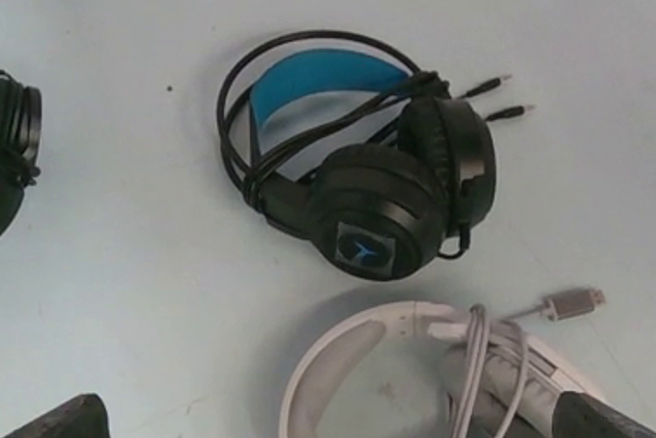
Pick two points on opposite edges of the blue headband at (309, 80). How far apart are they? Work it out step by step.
Physical size ≈ 11.0 cm
Edges: (250, 98), (381, 59)
Size in the image = √((381 - 250)² + (98 - 59)²) = 137 px
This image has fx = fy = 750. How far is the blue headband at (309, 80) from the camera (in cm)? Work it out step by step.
Distance = focal length × physical size / size in the image = 750 × 11.0 / 137 = 60.2 cm
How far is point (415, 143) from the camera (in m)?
0.517
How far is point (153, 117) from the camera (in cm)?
59.1
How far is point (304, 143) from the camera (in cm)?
52.8
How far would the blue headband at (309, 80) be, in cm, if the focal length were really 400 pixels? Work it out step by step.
Distance = focal length × physical size / size in the image = 400 × 11.0 / 137 = 32.1 cm
